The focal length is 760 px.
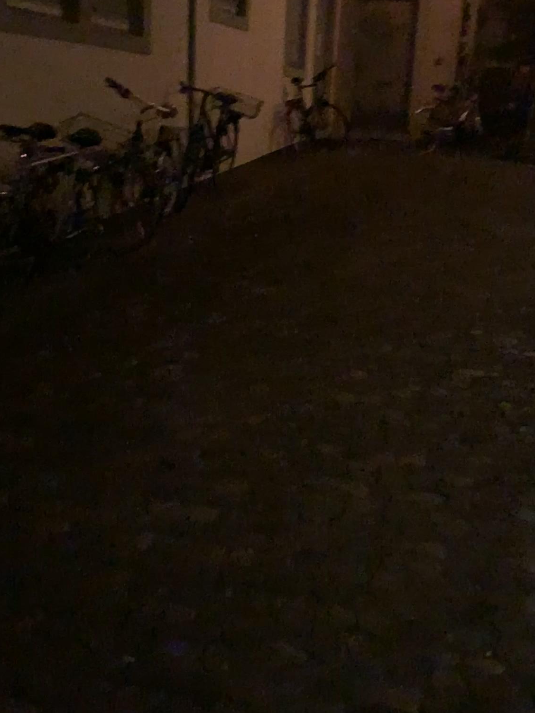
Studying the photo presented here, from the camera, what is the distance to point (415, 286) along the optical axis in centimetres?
478

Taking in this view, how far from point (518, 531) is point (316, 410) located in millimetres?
1042

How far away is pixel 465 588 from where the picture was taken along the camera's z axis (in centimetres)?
208

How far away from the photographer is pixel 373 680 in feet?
5.85

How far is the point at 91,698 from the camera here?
5.80 ft

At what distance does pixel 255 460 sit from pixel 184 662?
0.98 metres

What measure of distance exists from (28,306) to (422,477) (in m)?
2.72

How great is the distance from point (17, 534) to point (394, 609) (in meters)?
1.17

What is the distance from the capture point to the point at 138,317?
4231mm

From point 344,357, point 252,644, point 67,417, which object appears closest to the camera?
point 252,644

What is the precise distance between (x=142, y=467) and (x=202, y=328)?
4.76ft

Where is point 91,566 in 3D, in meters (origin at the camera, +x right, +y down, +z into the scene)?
(-0.51, 0.61, 2.21)

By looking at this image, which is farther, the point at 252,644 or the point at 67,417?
the point at 67,417

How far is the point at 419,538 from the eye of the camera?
7.55 feet

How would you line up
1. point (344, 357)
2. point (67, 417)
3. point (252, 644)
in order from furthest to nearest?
point (344, 357) > point (67, 417) > point (252, 644)

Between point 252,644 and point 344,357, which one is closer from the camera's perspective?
point 252,644

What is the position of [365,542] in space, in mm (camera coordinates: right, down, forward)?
(299, 563, 2294)

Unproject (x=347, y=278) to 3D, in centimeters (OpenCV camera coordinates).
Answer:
(53, -51, 493)

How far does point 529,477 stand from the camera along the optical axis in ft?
8.59

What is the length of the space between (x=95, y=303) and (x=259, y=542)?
8.28 feet

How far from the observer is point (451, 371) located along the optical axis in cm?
348

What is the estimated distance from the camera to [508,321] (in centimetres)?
412
